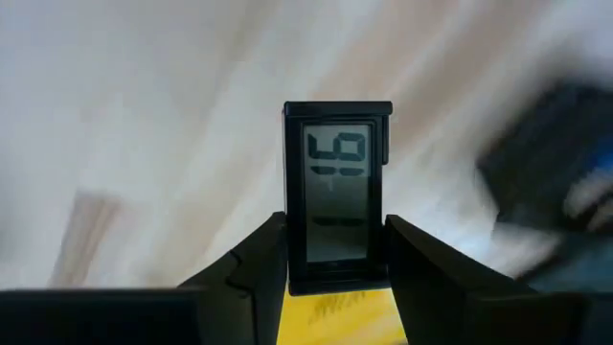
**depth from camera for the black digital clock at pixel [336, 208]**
9.9 cm

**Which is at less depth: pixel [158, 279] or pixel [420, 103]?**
Pixel [420, 103]

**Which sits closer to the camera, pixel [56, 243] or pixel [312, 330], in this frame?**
Pixel [56, 243]

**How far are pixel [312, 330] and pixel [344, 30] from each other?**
20.7 cm

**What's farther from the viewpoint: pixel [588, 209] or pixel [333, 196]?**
Pixel [588, 209]

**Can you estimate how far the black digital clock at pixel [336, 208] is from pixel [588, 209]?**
28.9 cm

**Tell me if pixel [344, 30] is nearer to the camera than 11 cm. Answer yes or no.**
No

